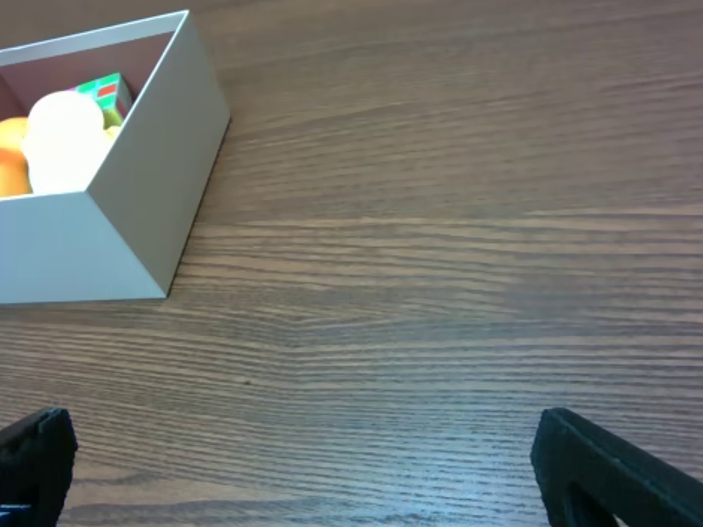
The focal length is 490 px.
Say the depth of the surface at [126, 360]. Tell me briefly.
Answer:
It's about 10.4 in away.
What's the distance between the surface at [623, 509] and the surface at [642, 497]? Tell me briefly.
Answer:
Roughly 0.2 in.
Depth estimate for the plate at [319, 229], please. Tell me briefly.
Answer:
I don't see the plate anywhere in the frame.
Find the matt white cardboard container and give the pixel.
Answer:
[130, 187]
